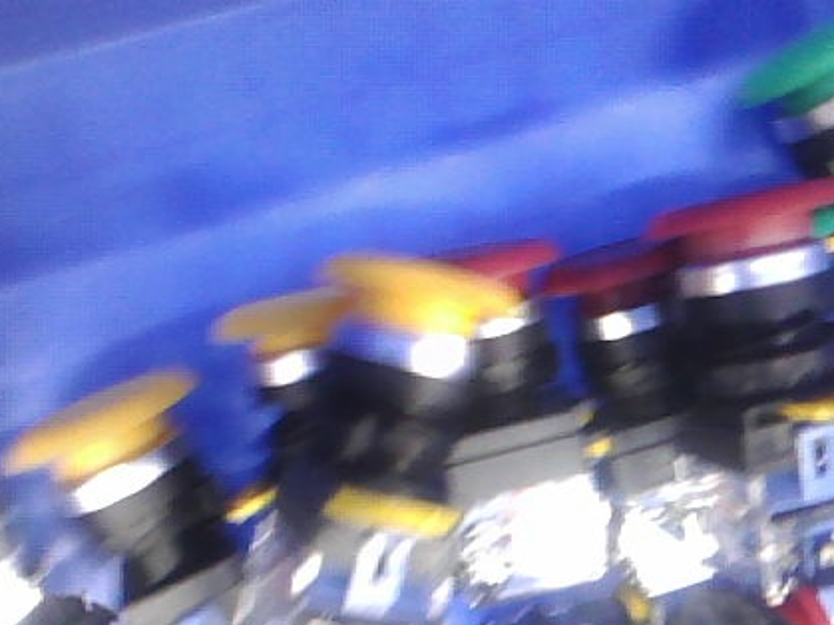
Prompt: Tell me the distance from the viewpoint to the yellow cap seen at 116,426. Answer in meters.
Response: I'd estimate 0.19m.

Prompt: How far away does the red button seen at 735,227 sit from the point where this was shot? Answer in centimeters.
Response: 19cm.

